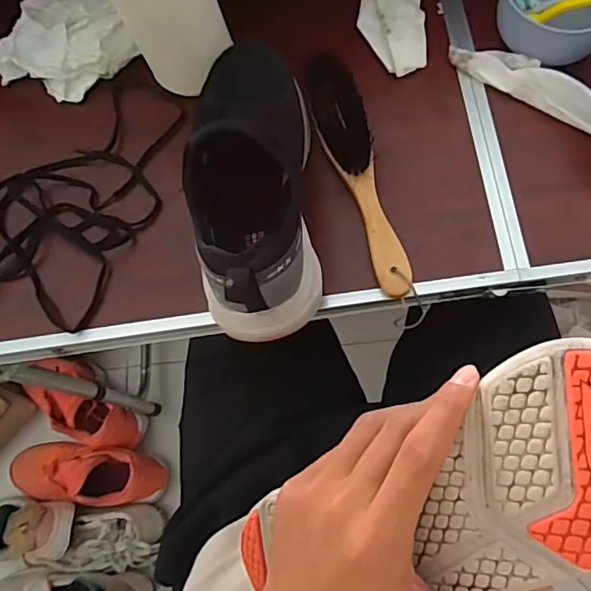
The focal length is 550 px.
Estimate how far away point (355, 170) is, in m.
0.473
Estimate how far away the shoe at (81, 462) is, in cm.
94.6
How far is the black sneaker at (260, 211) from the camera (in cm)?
44.0
